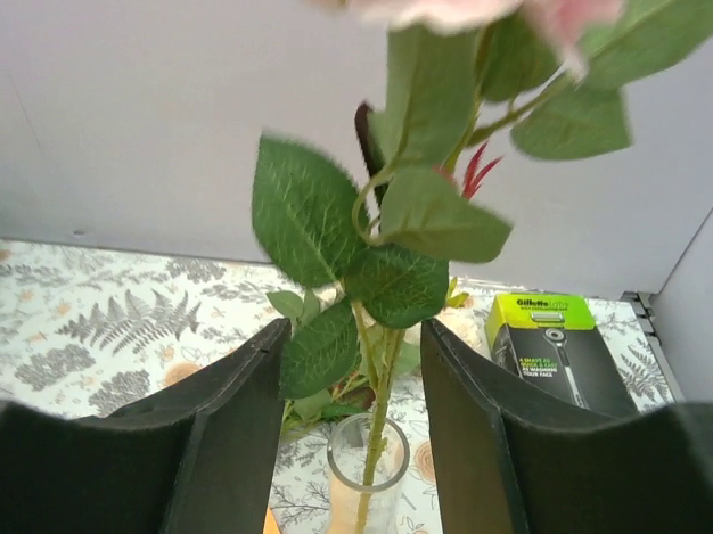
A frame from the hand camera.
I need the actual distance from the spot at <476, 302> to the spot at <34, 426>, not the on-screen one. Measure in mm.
542 mm
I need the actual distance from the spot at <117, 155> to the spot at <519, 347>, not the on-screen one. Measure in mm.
505 mm
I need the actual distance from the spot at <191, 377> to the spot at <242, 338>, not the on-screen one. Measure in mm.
417 mm
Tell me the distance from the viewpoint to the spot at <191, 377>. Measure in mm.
95 mm
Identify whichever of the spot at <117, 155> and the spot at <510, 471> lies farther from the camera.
the spot at <117, 155>
